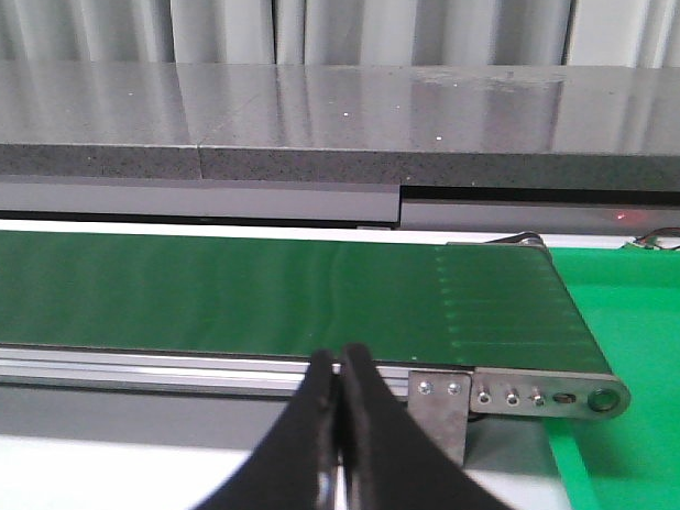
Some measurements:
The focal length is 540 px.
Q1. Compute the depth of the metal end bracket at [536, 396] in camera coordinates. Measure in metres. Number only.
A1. 0.290

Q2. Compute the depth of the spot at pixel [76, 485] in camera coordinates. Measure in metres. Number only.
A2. 0.313

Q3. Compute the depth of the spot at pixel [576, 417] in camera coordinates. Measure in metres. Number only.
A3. 0.293

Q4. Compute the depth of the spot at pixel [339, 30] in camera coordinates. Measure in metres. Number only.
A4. 1.195

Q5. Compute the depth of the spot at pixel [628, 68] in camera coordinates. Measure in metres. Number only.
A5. 1.085

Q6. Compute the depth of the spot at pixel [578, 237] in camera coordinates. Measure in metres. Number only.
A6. 0.596

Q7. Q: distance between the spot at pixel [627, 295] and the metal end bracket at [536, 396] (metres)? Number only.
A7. 0.248

